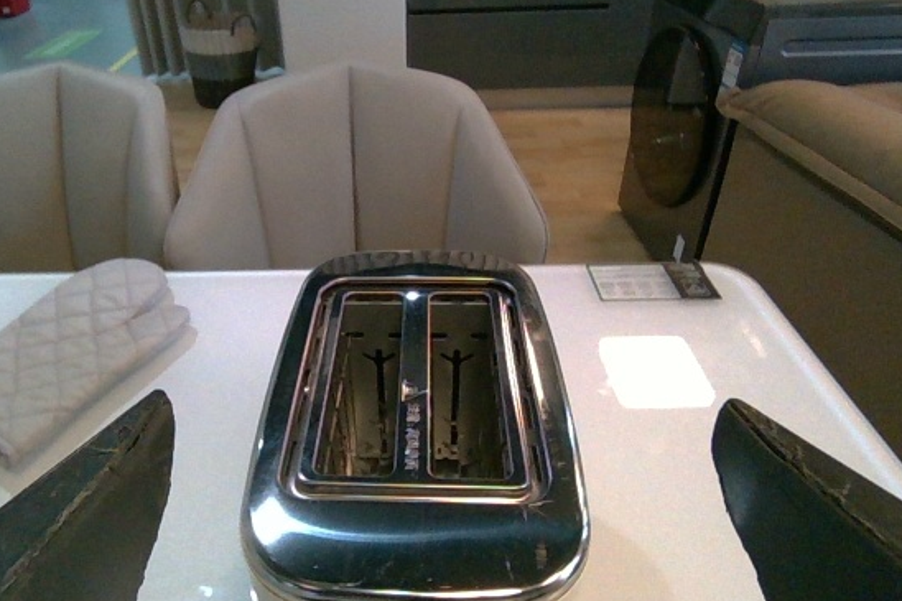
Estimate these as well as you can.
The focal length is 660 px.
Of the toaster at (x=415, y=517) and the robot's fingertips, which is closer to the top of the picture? The robot's fingertips are closer to the top edge than the toaster at (x=415, y=517).
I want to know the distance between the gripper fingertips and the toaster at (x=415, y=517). The gap is 7.3 inches.
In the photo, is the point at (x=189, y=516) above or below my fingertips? The point at (x=189, y=516) appears below the fingertips in the photo.
